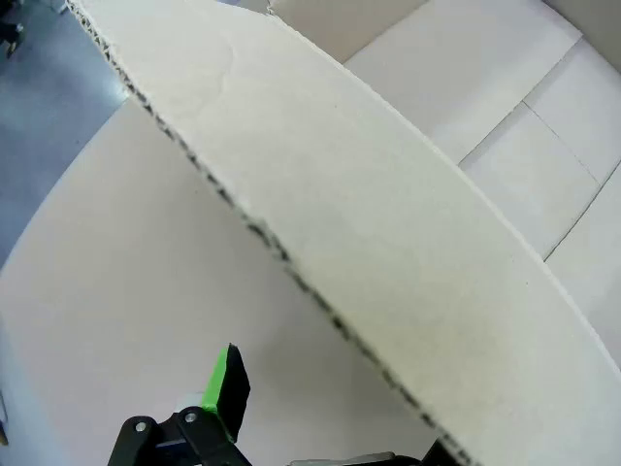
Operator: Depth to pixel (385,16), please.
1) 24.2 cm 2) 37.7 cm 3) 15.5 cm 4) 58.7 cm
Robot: 1)
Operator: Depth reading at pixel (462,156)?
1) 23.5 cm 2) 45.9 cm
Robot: 1)
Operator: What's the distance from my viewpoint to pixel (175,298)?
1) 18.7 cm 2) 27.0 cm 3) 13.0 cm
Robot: 2)
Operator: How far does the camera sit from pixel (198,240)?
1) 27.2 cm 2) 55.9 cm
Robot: 1)
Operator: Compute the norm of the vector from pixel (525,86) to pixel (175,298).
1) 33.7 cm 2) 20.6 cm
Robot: 1)
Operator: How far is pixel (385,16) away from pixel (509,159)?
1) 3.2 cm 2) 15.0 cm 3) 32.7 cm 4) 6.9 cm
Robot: 2)
